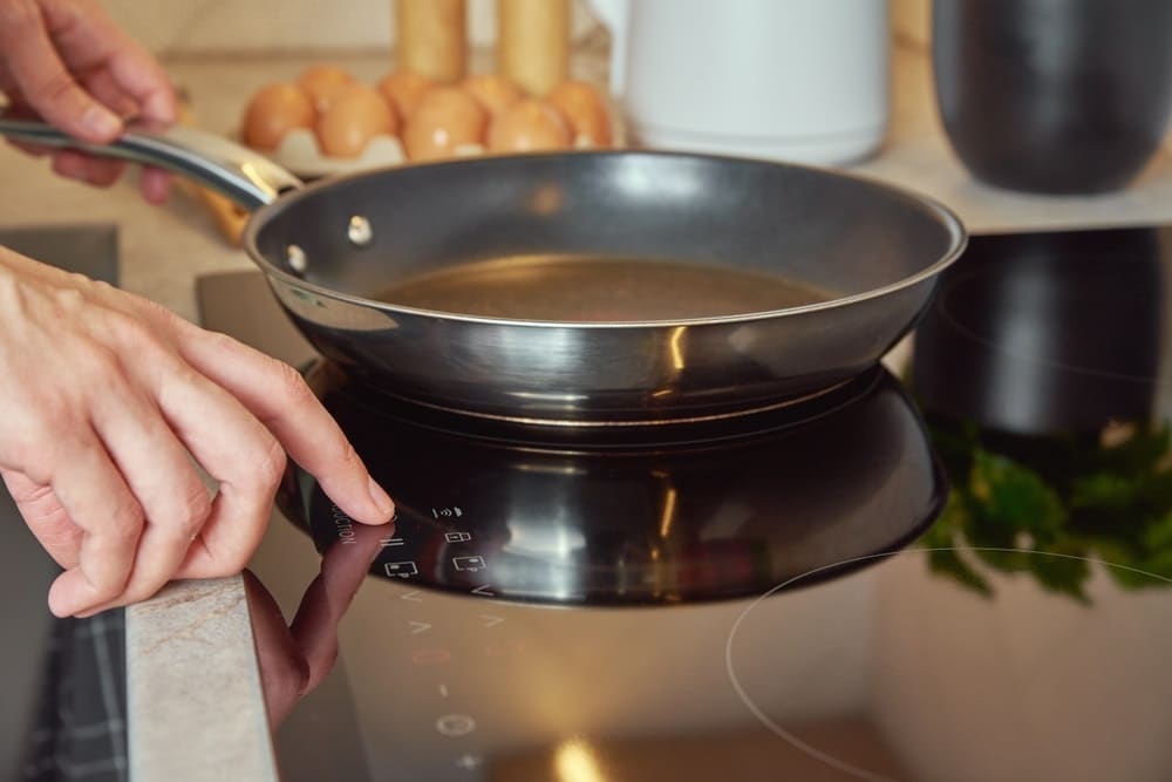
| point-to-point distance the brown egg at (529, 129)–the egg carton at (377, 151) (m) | 0.1 |
